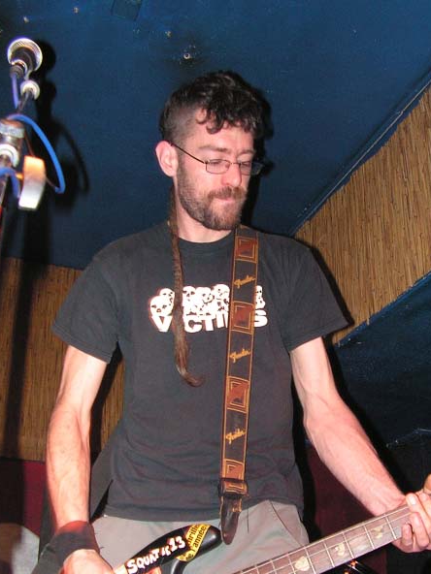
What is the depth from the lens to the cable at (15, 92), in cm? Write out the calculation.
Edges: (14, 71), (16, 109)
Real size across the line of sight: about 5.3 cm
Size in the image = sqrt((16 - 14)^2 + (109 - 71)^2) = 38 px
Focal length: about 730 px
Distance = focal length * real size / size in the image = 730 * 5.3 / 38 = 101.8 cm
